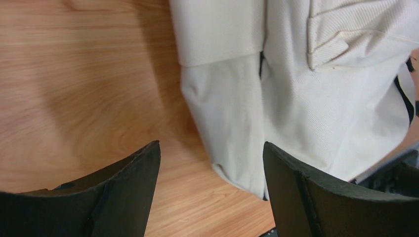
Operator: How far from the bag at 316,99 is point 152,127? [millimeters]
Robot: 127 mm
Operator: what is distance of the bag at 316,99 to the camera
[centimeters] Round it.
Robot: 16 cm
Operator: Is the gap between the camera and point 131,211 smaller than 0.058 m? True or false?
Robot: false
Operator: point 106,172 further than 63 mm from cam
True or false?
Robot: true
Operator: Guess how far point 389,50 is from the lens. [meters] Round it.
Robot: 0.16 m
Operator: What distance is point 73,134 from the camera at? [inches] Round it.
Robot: 6 in
